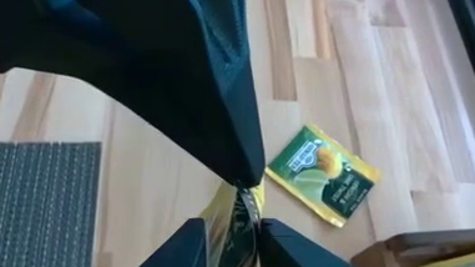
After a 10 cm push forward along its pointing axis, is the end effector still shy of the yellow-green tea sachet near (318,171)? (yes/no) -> yes
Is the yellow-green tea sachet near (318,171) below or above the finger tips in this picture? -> above
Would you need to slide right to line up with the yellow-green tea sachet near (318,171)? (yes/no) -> yes
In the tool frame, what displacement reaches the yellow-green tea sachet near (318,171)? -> 8.6 cm right, then 6.2 cm down, then 22.0 cm forward
